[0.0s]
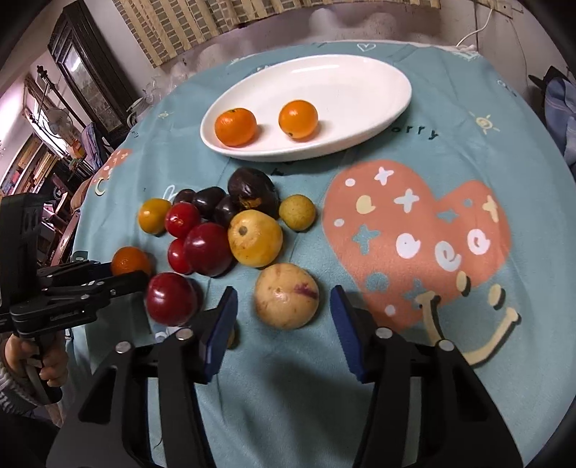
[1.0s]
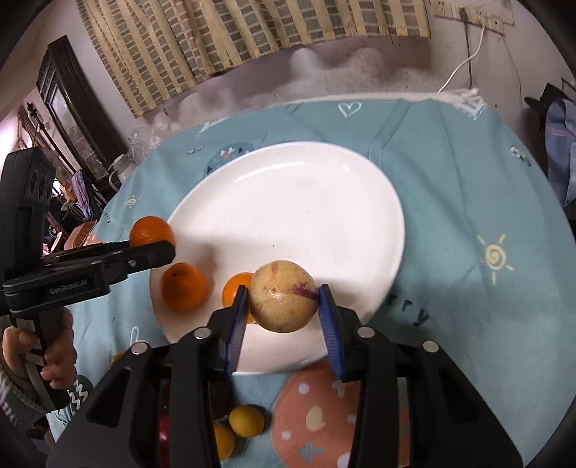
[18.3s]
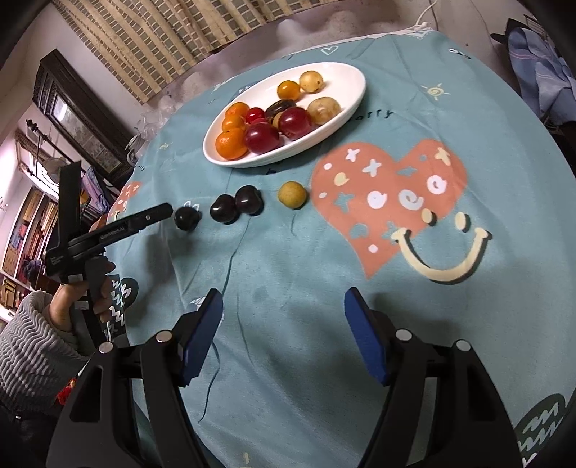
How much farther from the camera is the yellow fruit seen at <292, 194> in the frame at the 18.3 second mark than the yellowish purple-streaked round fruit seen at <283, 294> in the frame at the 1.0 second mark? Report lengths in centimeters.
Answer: 9.3 centimetres
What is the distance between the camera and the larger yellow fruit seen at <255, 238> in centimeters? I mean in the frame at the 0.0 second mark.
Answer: 13.5 centimetres
